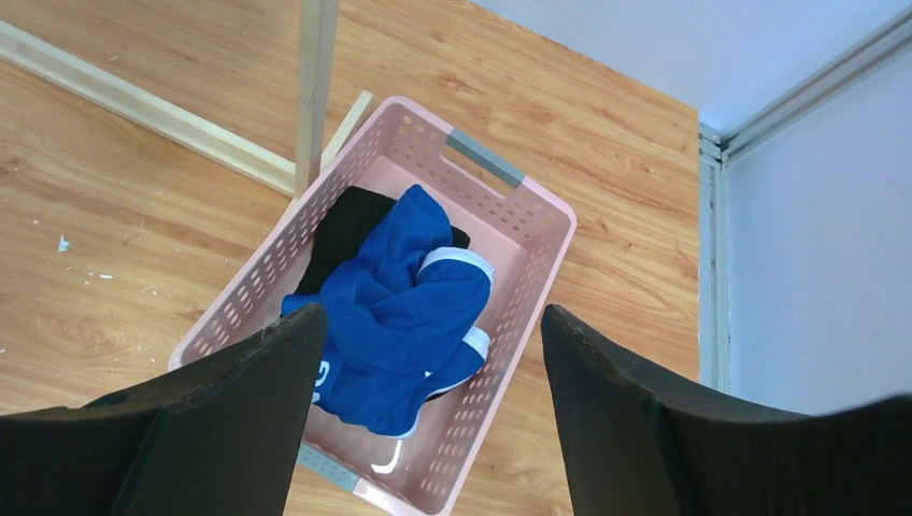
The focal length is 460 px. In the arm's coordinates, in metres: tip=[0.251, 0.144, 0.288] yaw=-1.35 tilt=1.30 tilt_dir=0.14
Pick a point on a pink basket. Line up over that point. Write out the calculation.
Pink basket: at (407, 473)
Going straight down, the gripper lands at: (360, 394)
Offset right in the picture ≈ 0.053 m
Offset up in the picture ≈ -0.052 m
Picture right, in the arm's axes = (cos(yaw), sin(yaw)) = (cos(-1.35), sin(-1.35)) = (0.219, -0.976)
Picture up, in the arm's axes = (-sin(yaw), cos(yaw)) = (0.976, 0.219)
Move = offset right · picture right + offset up · picture up = 0.053 · (0.219, -0.976) + (-0.052) · (0.976, 0.219) = (-0.039, -0.063) m
New position = tip + move = (0.251, 0.144) + (-0.039, -0.063) = (0.212, 0.081) m
Distance to move = √((-0.039)² + (-0.063)²) = 0.074 m
Lined up already (within 0.02 m)? 0.074 ≥ 0.02, so no
